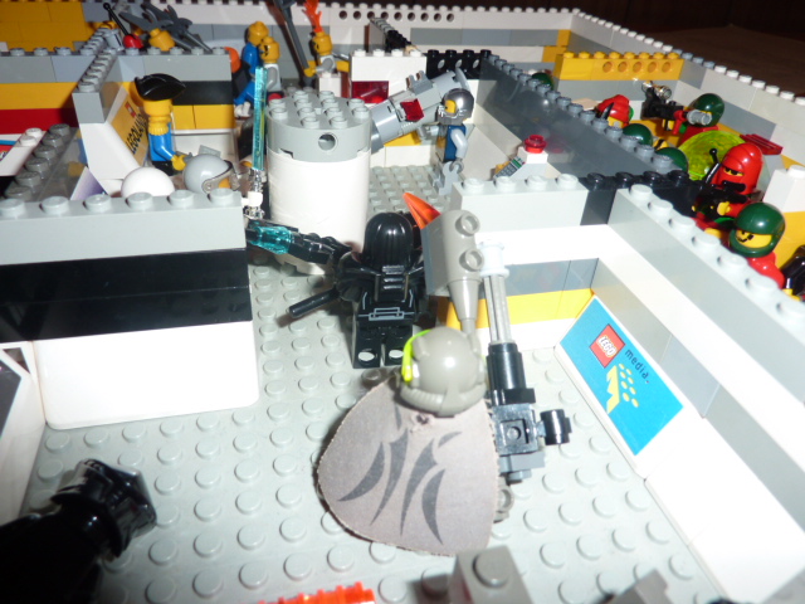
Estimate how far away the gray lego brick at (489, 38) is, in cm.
36.0
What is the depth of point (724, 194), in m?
0.18
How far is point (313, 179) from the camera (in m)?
0.17
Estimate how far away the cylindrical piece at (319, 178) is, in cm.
18.6
